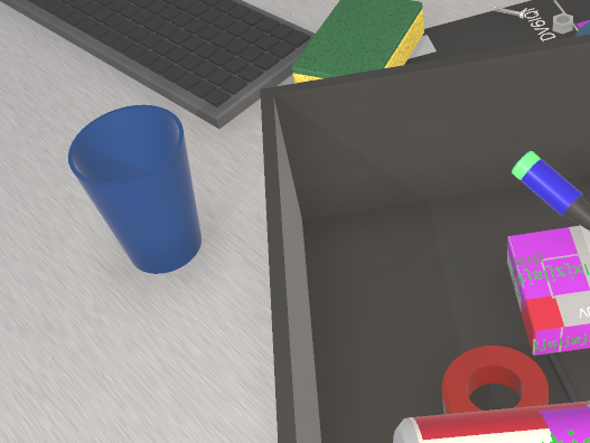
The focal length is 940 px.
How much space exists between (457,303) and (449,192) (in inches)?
3.83

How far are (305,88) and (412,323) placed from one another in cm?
16.6

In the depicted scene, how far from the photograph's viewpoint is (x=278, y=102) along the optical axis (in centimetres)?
60.6

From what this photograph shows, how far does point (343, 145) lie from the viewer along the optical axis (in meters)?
0.637

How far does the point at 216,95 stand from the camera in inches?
30.75

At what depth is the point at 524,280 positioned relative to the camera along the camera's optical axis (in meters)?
0.580

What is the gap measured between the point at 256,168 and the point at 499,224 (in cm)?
19.6

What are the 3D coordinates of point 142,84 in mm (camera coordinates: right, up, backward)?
(-136, 122, -837)

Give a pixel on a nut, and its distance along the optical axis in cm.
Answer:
[562, 22], 79.5 cm

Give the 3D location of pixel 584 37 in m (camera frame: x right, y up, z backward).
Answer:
(0.182, 0.115, -0.590)

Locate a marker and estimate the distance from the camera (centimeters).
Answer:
(562,196), 58.5 centimeters

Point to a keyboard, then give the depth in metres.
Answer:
(142, 17), 0.881 metres

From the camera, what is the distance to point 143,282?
0.674 m

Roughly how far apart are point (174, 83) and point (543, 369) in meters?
0.405

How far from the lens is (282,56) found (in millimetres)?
804

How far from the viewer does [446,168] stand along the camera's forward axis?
2.156ft

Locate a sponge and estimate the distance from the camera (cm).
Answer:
(362, 37), 77.6 cm

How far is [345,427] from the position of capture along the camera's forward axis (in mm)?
563
